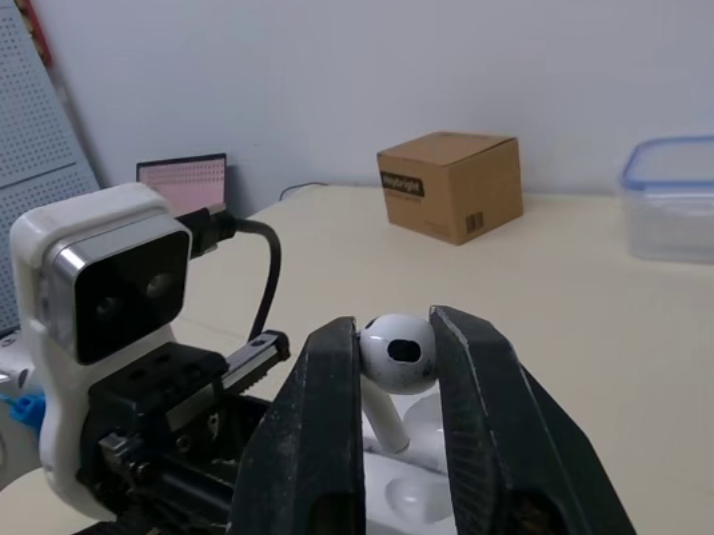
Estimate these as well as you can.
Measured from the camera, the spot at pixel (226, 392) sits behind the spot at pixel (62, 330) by 3 centimetres.
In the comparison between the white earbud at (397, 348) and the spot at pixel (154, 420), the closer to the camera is the white earbud at (397, 348).
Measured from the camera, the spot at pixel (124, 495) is 16 centimetres away.
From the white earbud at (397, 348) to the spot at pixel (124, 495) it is 12 centimetres.
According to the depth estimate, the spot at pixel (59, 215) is 15 centimetres from the camera.
